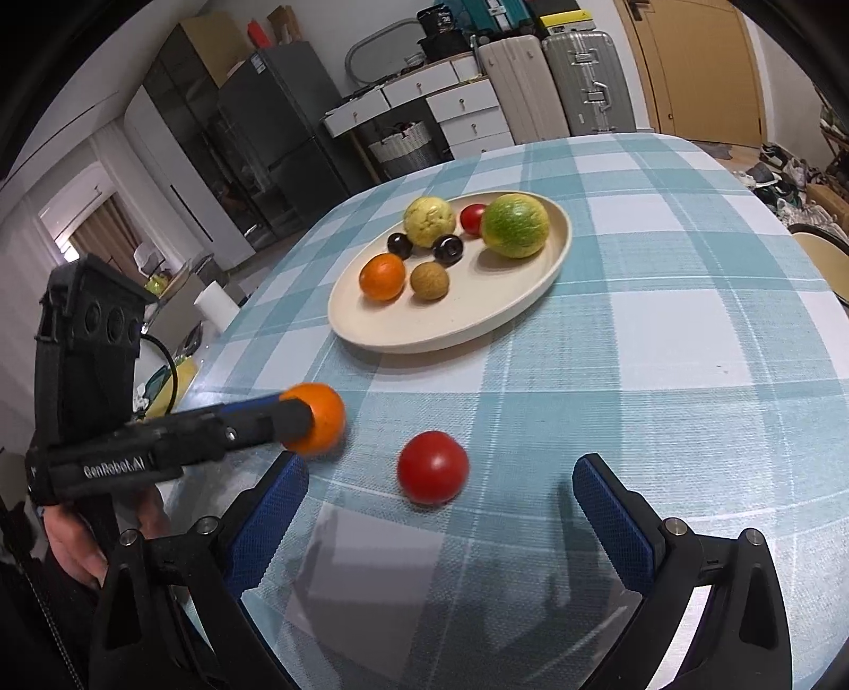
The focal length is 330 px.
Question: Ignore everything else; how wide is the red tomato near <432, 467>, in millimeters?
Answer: It's about 33 millimeters across.

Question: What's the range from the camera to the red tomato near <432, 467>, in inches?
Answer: Close to 5.0 inches.

